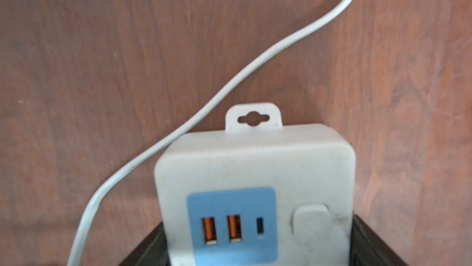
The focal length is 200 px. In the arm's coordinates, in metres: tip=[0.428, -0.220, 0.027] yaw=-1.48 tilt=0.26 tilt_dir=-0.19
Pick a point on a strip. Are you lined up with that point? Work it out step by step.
Strip: pixel (256, 161)
Going straight down, the gripper lands at: (264, 218)
Error right in the picture ~ -0.004 m
Error up in the picture ~ 0.035 m
Picture right, in the arm's axes = (cos(yaw), sin(yaw)) = (cos(-1.48), sin(-1.48)) = (0.091, -0.996)
Picture up, in the arm's axes = (-sin(yaw), cos(yaw)) = (0.996, 0.091)
Move = error right * picture right + error up * picture up = -0.004 * (0.091, -0.996) + 0.035 * (0.996, 0.091) = (0.034, 0.007) m
Target = tip + move = (0.428, -0.220) + (0.034, 0.007) = (0.462, -0.213) m
Distance to move = sqrt(0.034**2 + 0.007**2) = 0.035 m
Lined up (within 0.02 m)? 0.035 >= 0.02, so no
